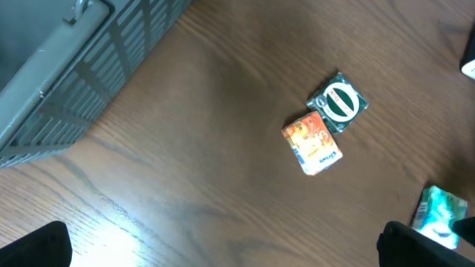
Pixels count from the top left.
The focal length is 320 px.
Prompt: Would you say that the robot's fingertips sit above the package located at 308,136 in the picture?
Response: No.

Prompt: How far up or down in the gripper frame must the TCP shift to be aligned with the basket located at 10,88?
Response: Up 1.6 cm.

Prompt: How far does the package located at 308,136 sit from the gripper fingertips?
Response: 35.4 cm.

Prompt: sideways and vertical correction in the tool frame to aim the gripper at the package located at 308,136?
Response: Right 11.6 cm, down 12.7 cm.

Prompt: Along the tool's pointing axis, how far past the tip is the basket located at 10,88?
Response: 9.2 cm.

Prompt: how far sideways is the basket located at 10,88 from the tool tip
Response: Left 11.4 cm.

